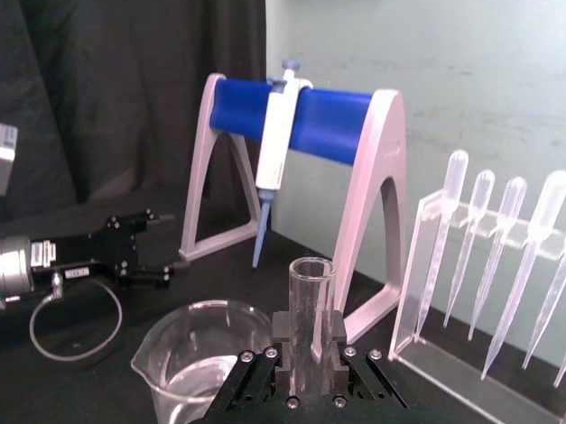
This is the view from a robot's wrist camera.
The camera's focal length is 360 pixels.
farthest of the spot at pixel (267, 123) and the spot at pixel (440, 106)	the spot at pixel (440, 106)
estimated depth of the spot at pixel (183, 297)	49.2 cm
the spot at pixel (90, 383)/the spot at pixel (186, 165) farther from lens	the spot at pixel (186, 165)
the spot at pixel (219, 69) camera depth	83.6 cm
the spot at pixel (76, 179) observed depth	73.9 cm
